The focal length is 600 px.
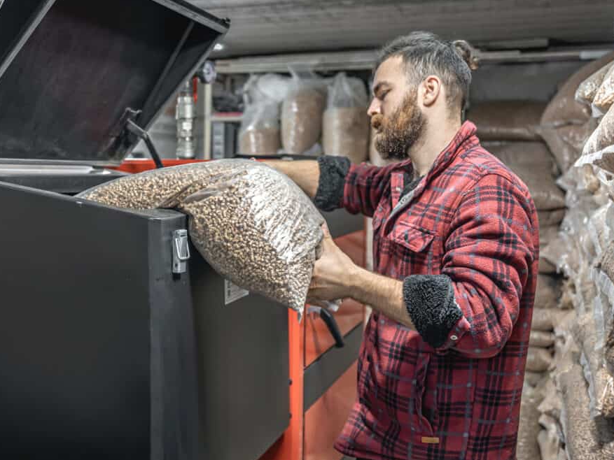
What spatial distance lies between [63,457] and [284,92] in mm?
2776

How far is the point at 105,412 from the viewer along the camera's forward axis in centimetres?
85

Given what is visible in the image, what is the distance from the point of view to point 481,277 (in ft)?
3.44

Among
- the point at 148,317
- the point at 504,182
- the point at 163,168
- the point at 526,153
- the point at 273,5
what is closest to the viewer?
the point at 148,317

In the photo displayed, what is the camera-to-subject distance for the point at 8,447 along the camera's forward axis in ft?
3.07

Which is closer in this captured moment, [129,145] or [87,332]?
[87,332]

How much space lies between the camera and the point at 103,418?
2.81 feet

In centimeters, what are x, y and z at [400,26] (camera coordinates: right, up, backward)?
(44, 97, -289)

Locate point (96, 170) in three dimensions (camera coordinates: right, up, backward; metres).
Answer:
(-0.52, 0.15, -1.48)

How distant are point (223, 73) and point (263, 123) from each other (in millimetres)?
716

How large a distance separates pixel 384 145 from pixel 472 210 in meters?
0.32

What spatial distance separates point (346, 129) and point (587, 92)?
1.61 m

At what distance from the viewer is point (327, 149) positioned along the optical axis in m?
3.29

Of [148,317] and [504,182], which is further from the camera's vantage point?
[504,182]

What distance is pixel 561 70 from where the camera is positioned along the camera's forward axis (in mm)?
3426

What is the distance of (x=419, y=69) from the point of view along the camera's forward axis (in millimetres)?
1321

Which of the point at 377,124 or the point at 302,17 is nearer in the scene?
the point at 377,124

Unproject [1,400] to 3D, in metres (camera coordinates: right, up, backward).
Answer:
(-0.47, -0.27, -0.93)

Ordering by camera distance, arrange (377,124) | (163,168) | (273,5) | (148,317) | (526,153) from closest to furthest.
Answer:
(148,317), (163,168), (377,124), (273,5), (526,153)

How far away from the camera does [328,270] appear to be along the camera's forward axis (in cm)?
101

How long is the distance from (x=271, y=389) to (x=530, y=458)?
1.83m

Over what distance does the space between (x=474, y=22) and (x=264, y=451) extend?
2264 millimetres

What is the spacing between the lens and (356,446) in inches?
53.3
